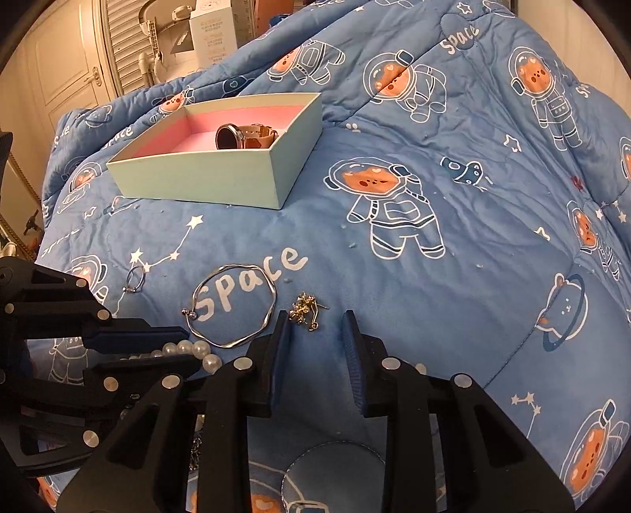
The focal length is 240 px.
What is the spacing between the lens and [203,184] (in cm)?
16.7

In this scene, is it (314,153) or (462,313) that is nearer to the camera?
(462,313)

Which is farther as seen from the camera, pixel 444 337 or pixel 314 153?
pixel 314 153

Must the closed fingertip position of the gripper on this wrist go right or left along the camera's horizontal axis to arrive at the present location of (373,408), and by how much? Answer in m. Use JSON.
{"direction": "right", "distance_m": 0.018}

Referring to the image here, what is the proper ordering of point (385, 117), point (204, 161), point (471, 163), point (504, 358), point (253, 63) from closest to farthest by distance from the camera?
point (504, 358) < point (204, 161) < point (471, 163) < point (385, 117) < point (253, 63)

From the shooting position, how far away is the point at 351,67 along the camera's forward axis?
0.230 m

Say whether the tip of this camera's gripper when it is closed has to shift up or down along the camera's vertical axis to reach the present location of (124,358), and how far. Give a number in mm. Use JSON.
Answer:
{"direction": "down", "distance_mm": 19}

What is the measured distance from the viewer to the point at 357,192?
0.585ft

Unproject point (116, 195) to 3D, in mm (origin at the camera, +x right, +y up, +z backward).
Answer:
(-234, 69, -208)

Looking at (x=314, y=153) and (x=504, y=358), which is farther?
(x=314, y=153)

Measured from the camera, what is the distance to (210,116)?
266mm

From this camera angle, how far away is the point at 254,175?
0.151 meters

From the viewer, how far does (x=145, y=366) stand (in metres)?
0.080

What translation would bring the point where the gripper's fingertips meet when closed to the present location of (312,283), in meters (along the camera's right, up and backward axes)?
(-0.002, 0.021, -0.004)

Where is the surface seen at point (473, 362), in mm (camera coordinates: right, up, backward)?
(83, -56, -97)

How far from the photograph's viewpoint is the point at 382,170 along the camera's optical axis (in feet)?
0.653

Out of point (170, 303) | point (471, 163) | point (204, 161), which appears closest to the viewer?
point (170, 303)

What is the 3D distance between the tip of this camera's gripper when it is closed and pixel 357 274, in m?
0.035

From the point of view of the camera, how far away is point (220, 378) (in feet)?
0.221

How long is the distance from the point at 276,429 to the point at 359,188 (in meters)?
0.168

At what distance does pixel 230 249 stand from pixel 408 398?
5.13 inches

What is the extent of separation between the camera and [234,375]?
70mm

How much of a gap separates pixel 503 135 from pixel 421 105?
0.352 ft

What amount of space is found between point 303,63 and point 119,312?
1.073ft

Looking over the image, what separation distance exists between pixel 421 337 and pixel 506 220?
5.48 inches

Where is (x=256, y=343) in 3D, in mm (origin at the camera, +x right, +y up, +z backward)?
(-24, -37, -94)

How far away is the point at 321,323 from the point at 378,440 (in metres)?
0.066
